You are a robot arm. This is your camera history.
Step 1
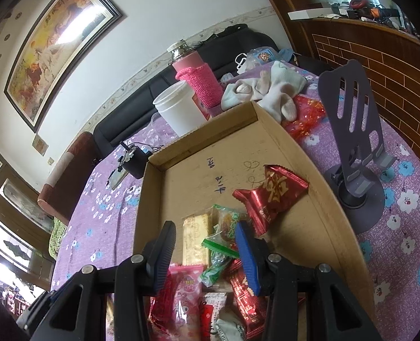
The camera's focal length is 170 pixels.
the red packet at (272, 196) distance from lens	146 millimeters
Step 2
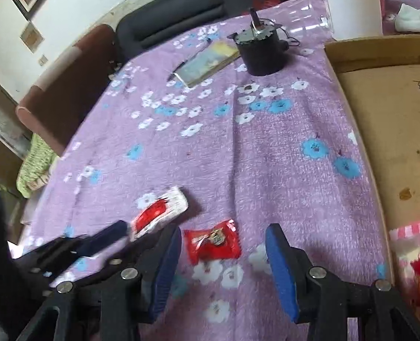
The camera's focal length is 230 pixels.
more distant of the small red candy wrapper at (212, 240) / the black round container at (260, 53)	the black round container
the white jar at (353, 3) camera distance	181 millimeters
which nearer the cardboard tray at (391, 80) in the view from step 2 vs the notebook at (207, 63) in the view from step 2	the cardboard tray
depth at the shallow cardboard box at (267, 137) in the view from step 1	233 millimeters
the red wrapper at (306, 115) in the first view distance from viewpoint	210 millimeters
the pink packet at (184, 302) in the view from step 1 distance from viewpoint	118 millimeters
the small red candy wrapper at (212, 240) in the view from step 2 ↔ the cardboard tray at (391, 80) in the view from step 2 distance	239 millimeters
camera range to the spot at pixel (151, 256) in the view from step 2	93 millimeters
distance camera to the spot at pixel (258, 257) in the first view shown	77 millimeters
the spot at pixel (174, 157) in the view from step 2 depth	256 millimeters
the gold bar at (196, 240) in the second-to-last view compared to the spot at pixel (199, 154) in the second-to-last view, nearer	the gold bar at (196, 240) in the second-to-last view
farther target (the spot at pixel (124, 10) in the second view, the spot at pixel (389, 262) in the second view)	the spot at pixel (124, 10) in the second view
